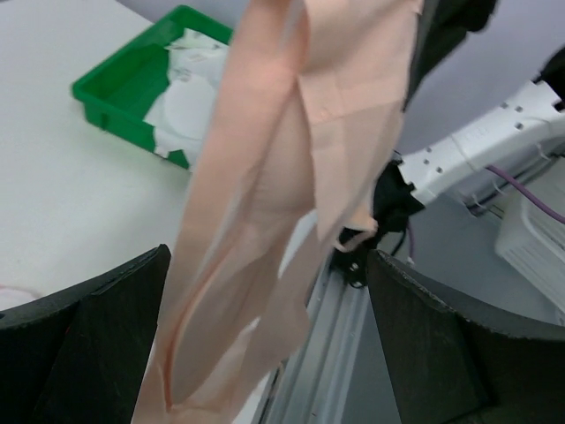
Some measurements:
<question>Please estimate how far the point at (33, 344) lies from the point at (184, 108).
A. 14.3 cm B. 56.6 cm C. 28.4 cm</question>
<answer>B</answer>
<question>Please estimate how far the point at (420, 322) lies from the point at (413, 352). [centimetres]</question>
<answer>1.1 cm.</answer>
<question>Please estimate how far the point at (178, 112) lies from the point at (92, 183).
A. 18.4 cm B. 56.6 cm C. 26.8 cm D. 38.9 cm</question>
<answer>A</answer>
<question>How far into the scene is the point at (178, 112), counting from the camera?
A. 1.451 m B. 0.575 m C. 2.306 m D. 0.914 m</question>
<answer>B</answer>
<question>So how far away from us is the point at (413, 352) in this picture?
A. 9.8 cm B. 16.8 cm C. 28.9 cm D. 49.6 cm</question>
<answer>A</answer>
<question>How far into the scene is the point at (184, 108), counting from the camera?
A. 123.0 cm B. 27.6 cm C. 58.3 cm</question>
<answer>C</answer>
